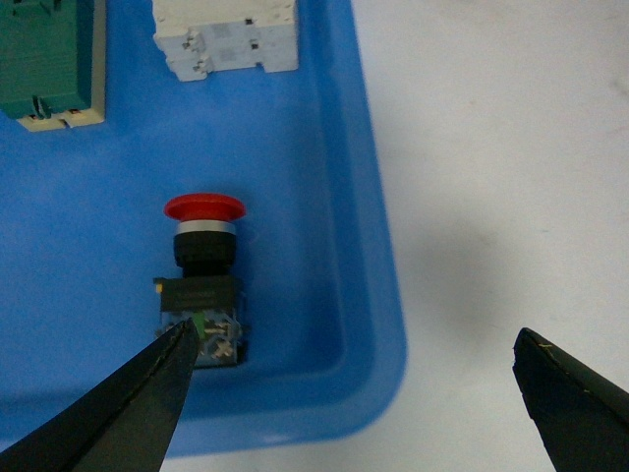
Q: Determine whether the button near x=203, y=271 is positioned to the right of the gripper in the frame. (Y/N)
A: N
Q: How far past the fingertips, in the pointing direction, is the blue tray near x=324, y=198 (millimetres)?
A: Looking down the gripper's axis, the fingertips are behind the blue tray near x=324, y=198 by 120 mm.
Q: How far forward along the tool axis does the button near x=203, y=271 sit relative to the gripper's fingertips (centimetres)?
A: In the gripper's forward direction, the gap from the tips to the button near x=203, y=271 measures 6.6 cm.
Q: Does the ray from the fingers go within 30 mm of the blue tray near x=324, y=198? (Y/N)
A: Y
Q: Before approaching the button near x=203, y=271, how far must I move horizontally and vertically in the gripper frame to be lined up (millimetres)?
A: The sideways and vertical offset from the gripper's axis to the button near x=203, y=271 is 57 mm to the left and 28 mm down.
